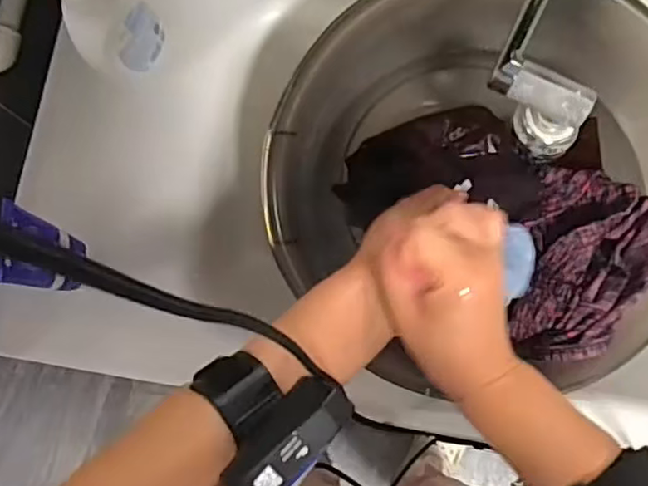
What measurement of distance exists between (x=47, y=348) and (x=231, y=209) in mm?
223

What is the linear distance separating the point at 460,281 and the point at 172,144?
376 millimetres

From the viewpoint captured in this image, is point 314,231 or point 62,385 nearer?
point 314,231

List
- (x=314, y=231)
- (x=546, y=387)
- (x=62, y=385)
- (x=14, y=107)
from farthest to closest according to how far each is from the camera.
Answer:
1. (x=62, y=385)
2. (x=14, y=107)
3. (x=314, y=231)
4. (x=546, y=387)

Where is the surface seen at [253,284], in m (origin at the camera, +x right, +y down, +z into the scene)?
(-0.075, 0.045, 0.661)

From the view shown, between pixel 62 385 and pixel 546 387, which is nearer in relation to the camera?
pixel 546 387

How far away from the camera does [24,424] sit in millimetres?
1013

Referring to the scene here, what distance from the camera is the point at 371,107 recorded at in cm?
64.8

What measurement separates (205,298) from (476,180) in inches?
11.31

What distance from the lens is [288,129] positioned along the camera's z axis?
1.691 feet

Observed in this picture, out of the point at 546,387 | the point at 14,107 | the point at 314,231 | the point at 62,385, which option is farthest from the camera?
the point at 62,385

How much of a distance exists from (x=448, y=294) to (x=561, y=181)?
0.30 metres

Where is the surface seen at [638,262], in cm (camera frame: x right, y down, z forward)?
(28.7, 1.9, 56.8)

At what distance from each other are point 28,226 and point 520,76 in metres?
0.38

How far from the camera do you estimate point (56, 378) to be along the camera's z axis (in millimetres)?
1090

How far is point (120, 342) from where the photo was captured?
0.66 meters

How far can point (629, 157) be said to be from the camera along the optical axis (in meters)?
0.61

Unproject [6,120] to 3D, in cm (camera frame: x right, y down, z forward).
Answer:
(-41.5, -15.9, 82.2)

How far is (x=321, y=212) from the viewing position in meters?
0.61

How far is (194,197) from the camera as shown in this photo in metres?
0.60

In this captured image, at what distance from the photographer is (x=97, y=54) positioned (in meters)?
0.56

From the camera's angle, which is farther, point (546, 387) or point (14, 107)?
point (14, 107)

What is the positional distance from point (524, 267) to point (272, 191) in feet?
0.70
